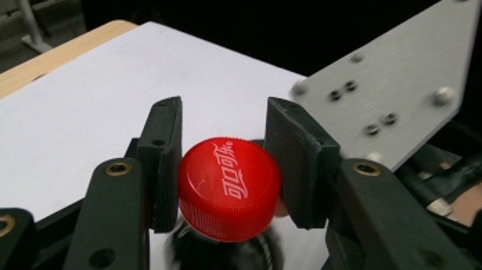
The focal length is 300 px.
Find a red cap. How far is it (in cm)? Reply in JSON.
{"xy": [229, 184], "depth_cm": 9.2}
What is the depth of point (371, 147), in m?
0.11
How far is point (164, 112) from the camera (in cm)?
10.1
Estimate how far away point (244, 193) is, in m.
0.09
